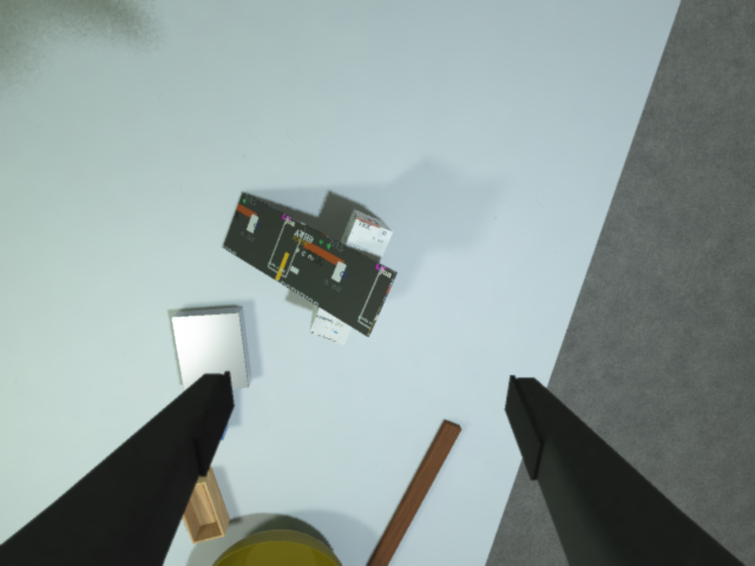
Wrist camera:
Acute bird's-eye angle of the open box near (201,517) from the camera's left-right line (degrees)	78°
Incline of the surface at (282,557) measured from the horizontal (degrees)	0°
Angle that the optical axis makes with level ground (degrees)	75°
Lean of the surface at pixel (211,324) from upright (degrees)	90°
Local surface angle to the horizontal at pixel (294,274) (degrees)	36°
